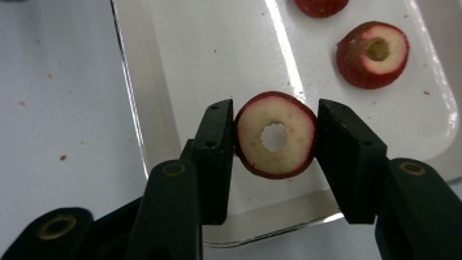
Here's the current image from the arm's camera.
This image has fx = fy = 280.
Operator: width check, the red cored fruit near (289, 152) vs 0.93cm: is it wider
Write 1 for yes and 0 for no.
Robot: 1
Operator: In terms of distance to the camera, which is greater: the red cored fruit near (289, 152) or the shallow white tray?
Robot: The shallow white tray
